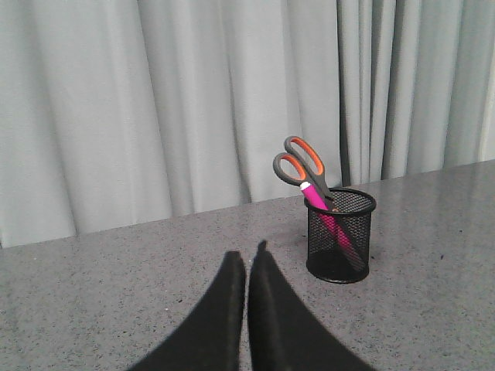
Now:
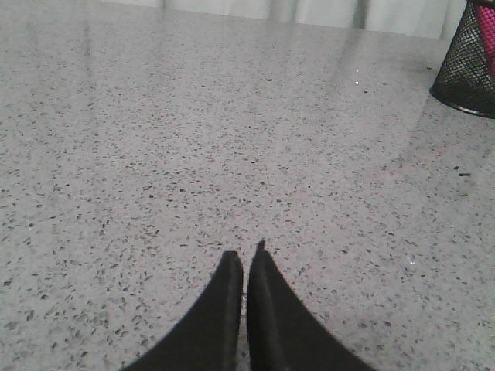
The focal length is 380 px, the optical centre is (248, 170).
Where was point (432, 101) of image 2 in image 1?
[309, 279]
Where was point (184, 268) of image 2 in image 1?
out of view
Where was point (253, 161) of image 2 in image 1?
out of view
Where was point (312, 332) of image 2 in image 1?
on the gripper
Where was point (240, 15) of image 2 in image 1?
[146, 220]
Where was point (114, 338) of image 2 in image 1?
out of view
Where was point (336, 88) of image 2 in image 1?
hidden
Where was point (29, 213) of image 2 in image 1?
out of view
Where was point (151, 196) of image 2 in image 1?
out of view
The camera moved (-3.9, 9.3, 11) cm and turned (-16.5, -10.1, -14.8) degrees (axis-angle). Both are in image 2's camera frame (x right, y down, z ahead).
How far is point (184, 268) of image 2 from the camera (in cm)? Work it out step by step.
In image 1: out of view, so can't triangulate
Estimated depth ≈ 17.2 cm
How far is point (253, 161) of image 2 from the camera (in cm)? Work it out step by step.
In image 1: out of view, so can't triangulate
Estimated depth ≈ 25.2 cm
